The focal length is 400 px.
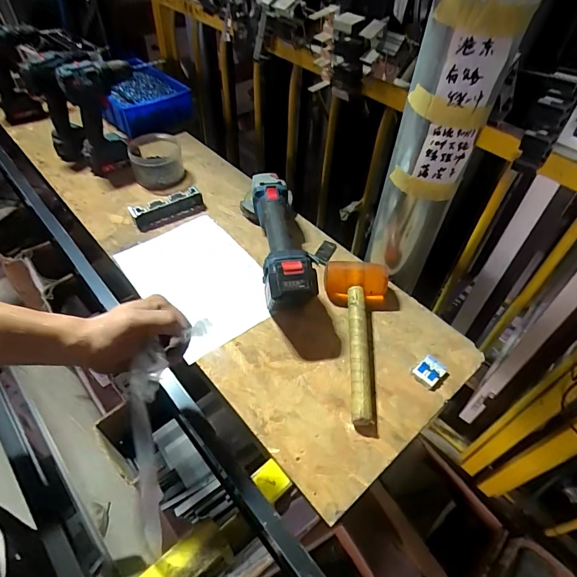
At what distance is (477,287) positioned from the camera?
3.081 ft

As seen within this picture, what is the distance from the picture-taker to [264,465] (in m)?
0.53

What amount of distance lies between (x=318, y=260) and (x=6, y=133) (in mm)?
922

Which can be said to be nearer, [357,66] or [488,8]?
[488,8]

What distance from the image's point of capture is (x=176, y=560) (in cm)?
46.5

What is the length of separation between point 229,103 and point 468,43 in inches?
38.97

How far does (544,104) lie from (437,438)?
1.09 m

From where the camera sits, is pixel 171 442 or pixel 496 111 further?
pixel 171 442

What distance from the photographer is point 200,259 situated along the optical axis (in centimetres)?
81.4

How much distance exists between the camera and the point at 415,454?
4.338ft

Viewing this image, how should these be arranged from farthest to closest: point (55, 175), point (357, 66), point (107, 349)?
point (55, 175) → point (357, 66) → point (107, 349)

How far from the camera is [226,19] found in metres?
0.93

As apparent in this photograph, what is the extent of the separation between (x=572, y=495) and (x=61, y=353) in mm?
1263

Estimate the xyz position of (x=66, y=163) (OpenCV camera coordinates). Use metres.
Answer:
(-0.553, -0.310, 0.986)

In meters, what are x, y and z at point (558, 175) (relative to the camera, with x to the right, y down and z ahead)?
(0.457, -0.191, 0.672)

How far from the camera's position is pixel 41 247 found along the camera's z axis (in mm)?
1307

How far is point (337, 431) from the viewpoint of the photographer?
563 millimetres

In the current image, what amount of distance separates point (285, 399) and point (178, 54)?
119.2 cm

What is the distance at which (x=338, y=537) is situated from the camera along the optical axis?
115.6cm

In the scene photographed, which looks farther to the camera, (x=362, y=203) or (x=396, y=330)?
(x=362, y=203)

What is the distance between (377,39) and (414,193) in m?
0.33

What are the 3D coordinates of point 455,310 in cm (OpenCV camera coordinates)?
(42.0, 5.5, 99.9)

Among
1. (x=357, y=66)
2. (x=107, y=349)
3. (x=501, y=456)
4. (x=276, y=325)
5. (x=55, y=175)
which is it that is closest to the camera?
(x=107, y=349)
